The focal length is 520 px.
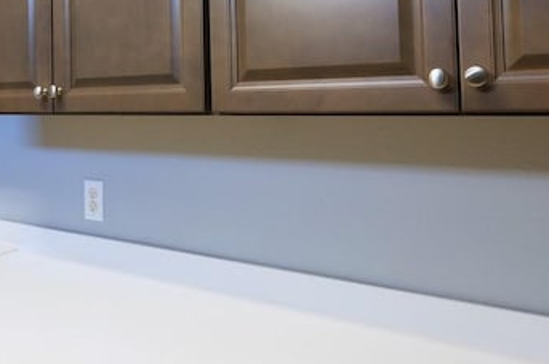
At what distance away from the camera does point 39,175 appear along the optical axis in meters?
1.62

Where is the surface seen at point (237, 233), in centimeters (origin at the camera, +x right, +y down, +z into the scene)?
(-10, 13, 131)

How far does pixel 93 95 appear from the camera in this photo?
112 centimetres

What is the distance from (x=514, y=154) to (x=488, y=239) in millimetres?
169

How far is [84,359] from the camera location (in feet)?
2.98

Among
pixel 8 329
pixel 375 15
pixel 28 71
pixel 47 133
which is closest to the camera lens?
pixel 375 15

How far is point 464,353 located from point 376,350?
0.53ft

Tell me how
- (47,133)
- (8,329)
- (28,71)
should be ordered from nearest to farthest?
(8,329) < (28,71) < (47,133)

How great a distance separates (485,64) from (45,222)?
136 cm

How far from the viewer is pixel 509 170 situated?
41.4 inches

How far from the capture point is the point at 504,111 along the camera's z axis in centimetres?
79

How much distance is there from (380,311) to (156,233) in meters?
0.64

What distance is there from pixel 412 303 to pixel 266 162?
0.45 m

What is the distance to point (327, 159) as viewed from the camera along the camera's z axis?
1.21 metres

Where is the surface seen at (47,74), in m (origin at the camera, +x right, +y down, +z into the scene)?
(-0.54, -0.25, 1.17)

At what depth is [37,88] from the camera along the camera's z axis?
46.4 inches

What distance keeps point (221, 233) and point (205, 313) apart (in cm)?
23

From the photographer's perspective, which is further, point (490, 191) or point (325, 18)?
point (490, 191)

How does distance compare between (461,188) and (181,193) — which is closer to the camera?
(461,188)

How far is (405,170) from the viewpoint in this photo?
114 cm

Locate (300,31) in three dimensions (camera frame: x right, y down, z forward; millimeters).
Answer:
(40, -259, 909)

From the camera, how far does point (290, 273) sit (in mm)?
1226

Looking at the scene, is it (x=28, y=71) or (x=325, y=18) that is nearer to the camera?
(x=325, y=18)
